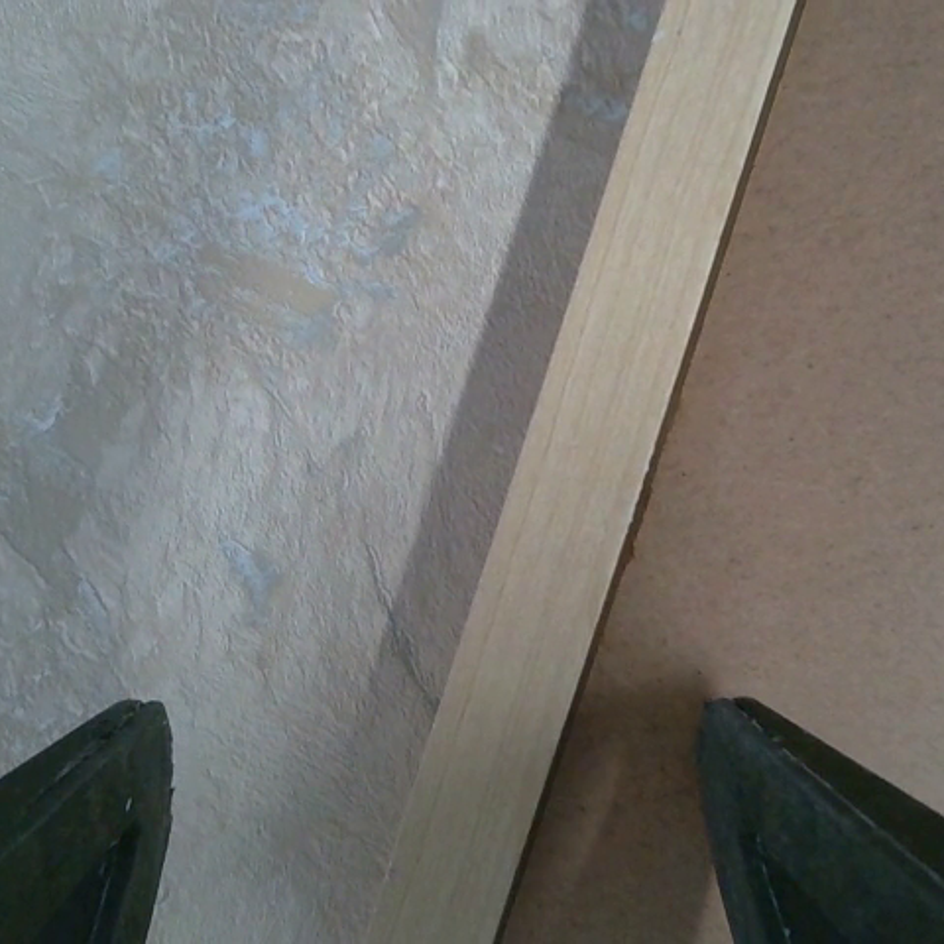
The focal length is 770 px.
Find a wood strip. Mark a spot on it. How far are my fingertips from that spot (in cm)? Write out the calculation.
Where the fingertips would meet: pixel (434, 746), depth ≈ 9.5 cm
Wood strip: pixel (710, 67), depth ≈ 9.7 cm
Forward = object depth − fingertip depth = 9.7 − 9.5 = 0.2 cm
Right of the fingertips ≈ 3.5 cm
Down from the fingertips ≈ -8.5 cm
Total distance = √(forward² + right² + down²) = √(0.2² + 3.5² + (-8.5)²) = 9.2 cm
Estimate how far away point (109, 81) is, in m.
0.12
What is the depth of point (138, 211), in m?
0.12
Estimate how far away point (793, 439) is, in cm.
10.0
